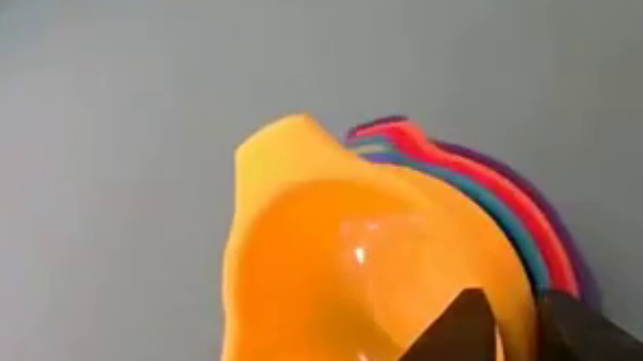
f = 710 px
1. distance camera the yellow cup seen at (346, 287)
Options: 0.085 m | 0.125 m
0.125 m
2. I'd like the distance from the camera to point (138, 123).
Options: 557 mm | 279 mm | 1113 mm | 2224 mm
279 mm
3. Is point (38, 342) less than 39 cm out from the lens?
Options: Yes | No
Yes
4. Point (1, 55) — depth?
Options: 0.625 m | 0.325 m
0.325 m
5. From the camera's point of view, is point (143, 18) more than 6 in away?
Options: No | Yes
Yes
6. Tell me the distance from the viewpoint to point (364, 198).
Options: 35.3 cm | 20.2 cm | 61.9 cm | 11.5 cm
11.5 cm
